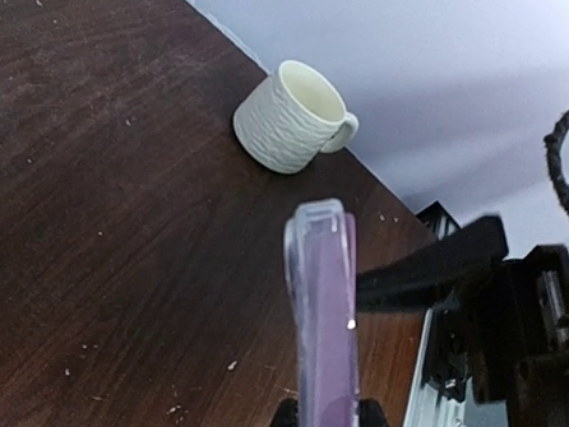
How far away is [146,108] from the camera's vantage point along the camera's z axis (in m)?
0.401

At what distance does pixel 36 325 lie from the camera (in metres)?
0.243

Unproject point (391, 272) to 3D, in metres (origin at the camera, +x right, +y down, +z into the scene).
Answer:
(0.040, 0.023, 0.159)

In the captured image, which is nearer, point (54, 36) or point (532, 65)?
point (54, 36)

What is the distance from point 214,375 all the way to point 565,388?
0.792 feet

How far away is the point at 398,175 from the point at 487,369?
0.511 metres

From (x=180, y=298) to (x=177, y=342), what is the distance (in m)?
0.035

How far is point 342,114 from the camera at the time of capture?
0.450 metres

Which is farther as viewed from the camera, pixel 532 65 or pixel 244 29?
pixel 244 29

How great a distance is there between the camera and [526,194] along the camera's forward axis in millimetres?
584

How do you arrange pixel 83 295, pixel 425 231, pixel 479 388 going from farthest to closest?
1. pixel 425 231
2. pixel 83 295
3. pixel 479 388

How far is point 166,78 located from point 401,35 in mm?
316

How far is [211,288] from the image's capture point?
34.2 centimetres

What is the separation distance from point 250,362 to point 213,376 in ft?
0.118

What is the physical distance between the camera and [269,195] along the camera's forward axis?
0.444 meters

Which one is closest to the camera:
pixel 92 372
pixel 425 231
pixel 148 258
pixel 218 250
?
pixel 92 372

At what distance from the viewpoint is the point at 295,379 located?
0.340m

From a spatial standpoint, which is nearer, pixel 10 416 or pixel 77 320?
pixel 10 416

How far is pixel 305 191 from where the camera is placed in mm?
481

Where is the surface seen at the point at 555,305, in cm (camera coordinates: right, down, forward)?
(10.4, 3.7, 14.1)

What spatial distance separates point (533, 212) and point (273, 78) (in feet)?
1.504

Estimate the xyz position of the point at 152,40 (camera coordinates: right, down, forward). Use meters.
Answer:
(-0.158, -0.200, 0.461)

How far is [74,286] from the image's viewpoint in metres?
0.273
